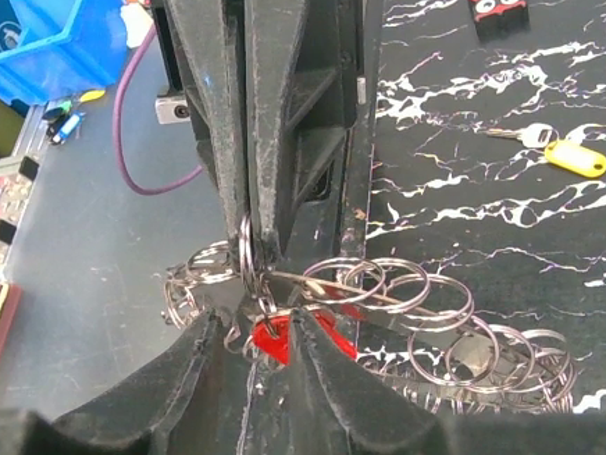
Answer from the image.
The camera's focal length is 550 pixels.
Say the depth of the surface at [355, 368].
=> Somewhere near 3.9 inches.
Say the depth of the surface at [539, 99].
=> Somewhere near 19.8 inches.
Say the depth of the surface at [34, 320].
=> Somewhere near 26.0 inches.
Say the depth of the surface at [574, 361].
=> Somewhere near 15.6 inches.
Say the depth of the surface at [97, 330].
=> Somewhere near 23.8 inches.
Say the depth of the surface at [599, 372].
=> Somewhere near 15.3 inches.
